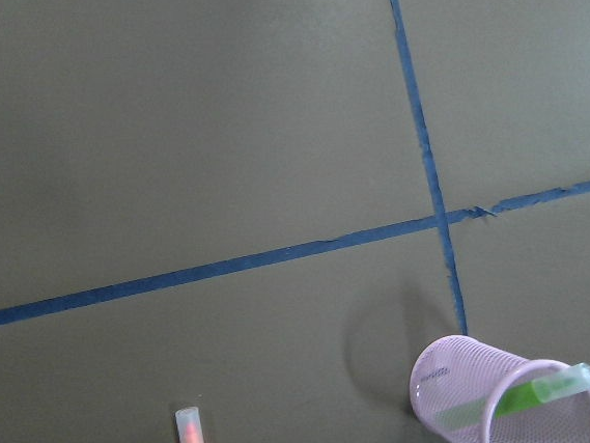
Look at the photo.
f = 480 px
- Depth estimate for the spot at pixel (401, 252), please. [cm] Round it. Number only.
= 39
- What depth would a depth sensor at the camera report for the spot at pixel (82, 76)? [cm] Round it. Number only.
= 33
- I'd like the distance from the camera to the spot at pixel (353, 399). [cm] Round it. Number only.
= 38
- how far away is the spot at pixel (353, 399) from the spot at pixel (201, 24)
[cm] Round it. Number only.
= 31
- What distance separates the spot at pixel (201, 24) from the camera? [cm] Round it. Number only.
= 36
- Distance of the spot at pixel (35, 311) from the lens? [cm] Round it. Number only.
= 32
- Has the spot at pixel (469, 63) got more than 76 cm of space between it and the camera? Reply YES or NO.
= NO
- Please report the distance between the lens and the spot at pixel (319, 43). [cm] Round it. Number only.
= 38
